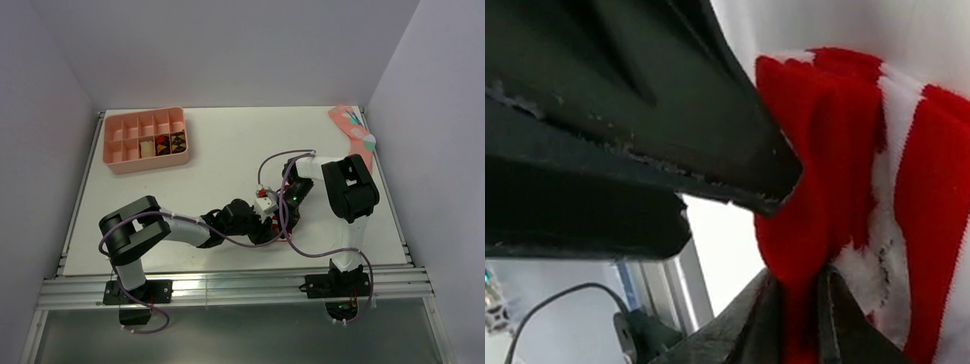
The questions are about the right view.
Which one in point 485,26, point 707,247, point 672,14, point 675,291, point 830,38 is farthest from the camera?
point 675,291

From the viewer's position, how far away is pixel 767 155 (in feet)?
0.35

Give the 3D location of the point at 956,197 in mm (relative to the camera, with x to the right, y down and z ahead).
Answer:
(44, 3, 112)

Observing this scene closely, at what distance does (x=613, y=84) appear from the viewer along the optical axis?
0.293 ft

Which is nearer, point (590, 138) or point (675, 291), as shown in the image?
point (590, 138)

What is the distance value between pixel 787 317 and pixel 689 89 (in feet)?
0.22

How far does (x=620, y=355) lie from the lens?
1.215 ft

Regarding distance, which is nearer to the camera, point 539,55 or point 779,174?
point 539,55

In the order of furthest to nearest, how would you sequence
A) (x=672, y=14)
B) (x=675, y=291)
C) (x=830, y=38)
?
(x=675, y=291) > (x=830, y=38) > (x=672, y=14)

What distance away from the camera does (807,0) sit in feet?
0.47

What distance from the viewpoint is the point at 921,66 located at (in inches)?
4.68

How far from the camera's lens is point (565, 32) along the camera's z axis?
0.09m

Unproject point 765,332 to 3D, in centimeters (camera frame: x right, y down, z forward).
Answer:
(0.8, 2.9, 11.6)

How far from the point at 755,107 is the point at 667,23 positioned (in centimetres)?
2.1

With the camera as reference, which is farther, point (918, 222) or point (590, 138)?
point (918, 222)

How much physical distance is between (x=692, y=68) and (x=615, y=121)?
0.02 metres

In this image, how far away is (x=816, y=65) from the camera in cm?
13.4

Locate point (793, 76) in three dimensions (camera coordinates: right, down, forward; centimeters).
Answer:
(1.4, -2.2, 12.4)

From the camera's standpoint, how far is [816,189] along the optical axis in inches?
5.10

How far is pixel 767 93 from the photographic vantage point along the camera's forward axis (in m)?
0.13

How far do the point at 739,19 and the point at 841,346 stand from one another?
0.10 meters

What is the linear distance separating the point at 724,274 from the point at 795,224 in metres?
0.10

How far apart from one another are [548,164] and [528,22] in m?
0.02
